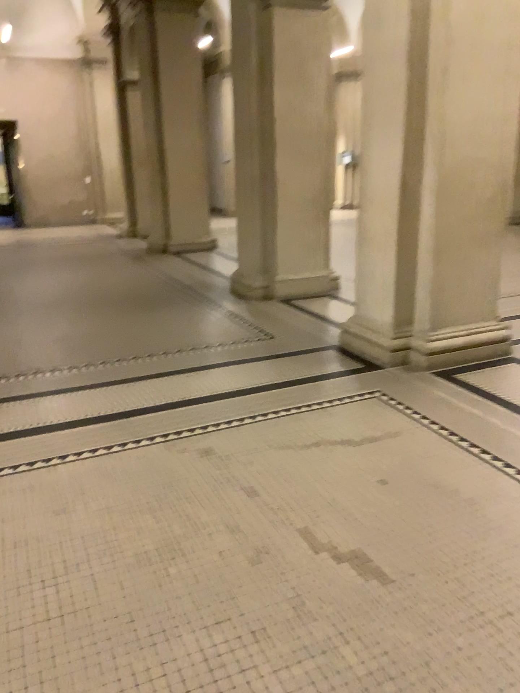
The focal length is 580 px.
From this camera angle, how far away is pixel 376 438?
128 inches

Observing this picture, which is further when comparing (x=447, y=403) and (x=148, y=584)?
(x=447, y=403)

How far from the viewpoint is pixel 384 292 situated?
14.7 ft

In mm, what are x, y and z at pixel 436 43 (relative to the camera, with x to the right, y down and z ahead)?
(1158, -1932, 3783)

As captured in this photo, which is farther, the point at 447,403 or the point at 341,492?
the point at 447,403

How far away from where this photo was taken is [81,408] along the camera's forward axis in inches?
146

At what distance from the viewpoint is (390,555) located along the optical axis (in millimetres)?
2275

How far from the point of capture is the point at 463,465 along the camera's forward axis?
295cm

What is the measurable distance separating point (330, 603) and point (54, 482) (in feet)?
4.99

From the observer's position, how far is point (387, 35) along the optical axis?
4035mm

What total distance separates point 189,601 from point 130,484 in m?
0.88

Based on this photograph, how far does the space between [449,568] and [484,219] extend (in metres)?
2.79

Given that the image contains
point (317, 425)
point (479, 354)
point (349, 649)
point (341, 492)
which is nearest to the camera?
point (349, 649)

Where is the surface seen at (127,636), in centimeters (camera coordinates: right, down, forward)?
(-43, 98, 191)

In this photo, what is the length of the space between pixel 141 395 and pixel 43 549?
1630 millimetres

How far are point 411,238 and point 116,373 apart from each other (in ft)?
7.82

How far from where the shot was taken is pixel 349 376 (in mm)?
4184

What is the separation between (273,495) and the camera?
271 cm

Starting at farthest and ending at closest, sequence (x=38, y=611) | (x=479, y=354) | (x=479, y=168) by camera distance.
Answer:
(x=479, y=354) → (x=479, y=168) → (x=38, y=611)

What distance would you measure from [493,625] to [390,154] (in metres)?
3.21

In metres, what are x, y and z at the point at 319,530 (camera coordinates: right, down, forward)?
(0.26, 0.81, 2.44)

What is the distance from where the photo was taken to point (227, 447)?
10.5ft

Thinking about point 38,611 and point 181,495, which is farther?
point 181,495
